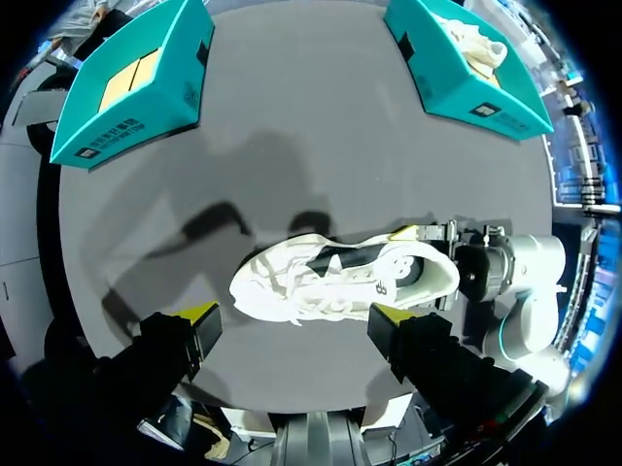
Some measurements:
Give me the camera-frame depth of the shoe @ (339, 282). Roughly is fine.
0.21 metres, roughly.
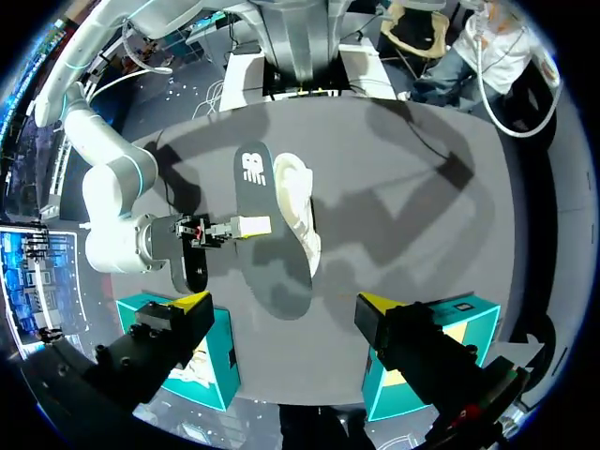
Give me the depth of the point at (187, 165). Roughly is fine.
0.54 metres, roughly.
